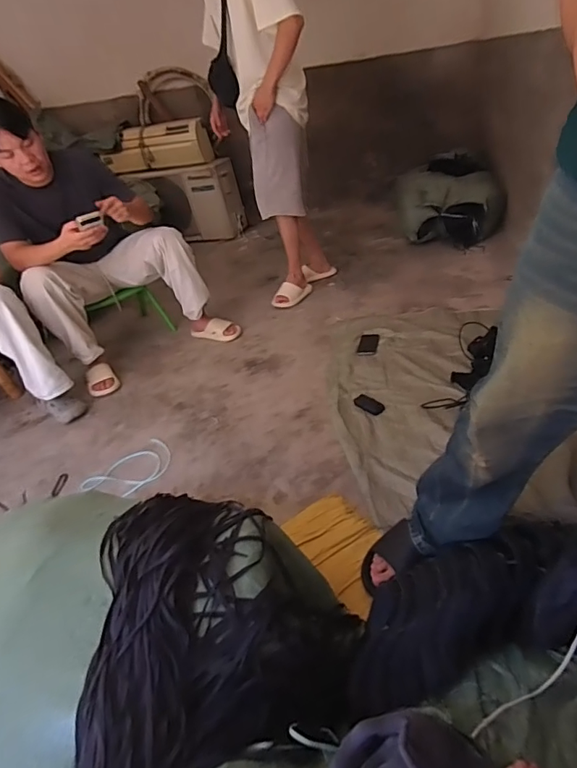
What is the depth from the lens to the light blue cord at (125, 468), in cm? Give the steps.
Opposite edges: (81, 492), (163, 441)
True span parallel to the image plane ≈ 30.0 cm
Apparent span = √((163 - 81)² + (492 - 441)²) = 97 px
Focal length ≈ 470 px
Depth = focal length · true span / apparent span = 470 · 30.0 / 97 = 145.4 cm
